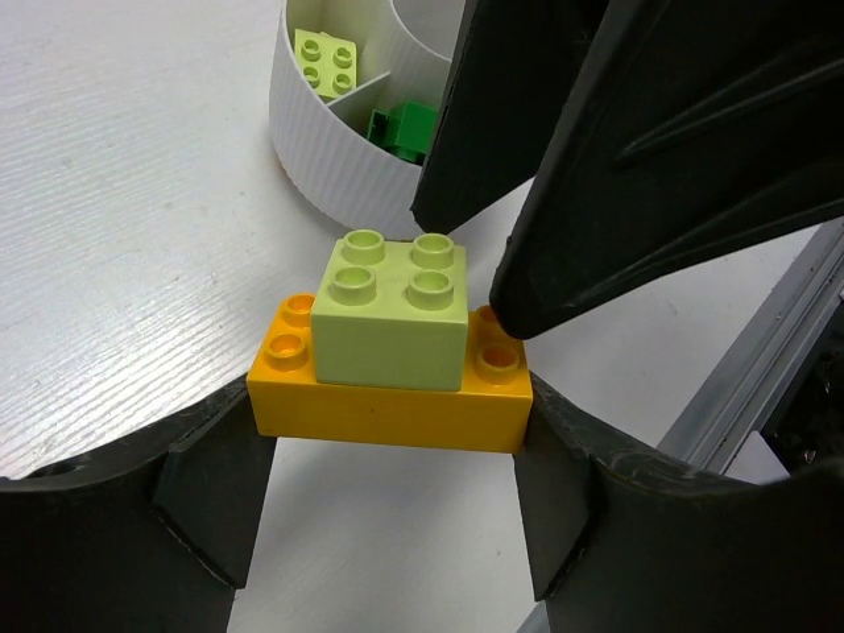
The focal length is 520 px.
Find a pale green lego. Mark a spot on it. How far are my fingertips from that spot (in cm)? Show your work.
Where the fingertips would meet: pixel (393, 379), depth ≈ 14.9 cm
Pale green lego: pixel (391, 303), depth ≈ 10.5 cm
Forward = object depth - fingertip depth = 10.5 - 14.9 = -4.4 cm
Right of the fingertips ≈ 0.1 cm
Down from the fingertips ≈ -2.0 cm
Straight-line distance = √(forward² + right² + down²) = √((-4.4)² + 0.1² + (-2.0)²) = 4.8 cm
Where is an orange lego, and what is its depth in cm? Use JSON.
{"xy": [482, 416], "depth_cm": 11.5}
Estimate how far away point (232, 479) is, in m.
0.108
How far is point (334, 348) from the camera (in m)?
0.107
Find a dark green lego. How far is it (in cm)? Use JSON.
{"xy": [402, 132], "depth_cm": 22.6}
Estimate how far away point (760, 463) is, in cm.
37.9
